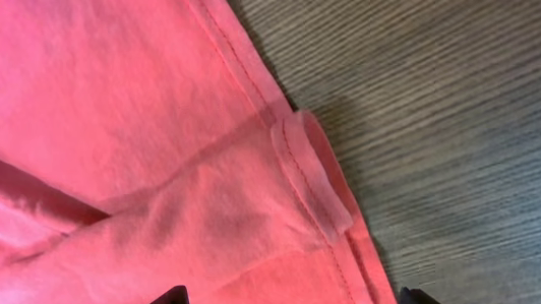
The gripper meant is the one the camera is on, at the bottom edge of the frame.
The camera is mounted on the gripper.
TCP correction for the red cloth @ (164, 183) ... left: 7 cm, up: 0 cm
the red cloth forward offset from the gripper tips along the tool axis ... 8 cm
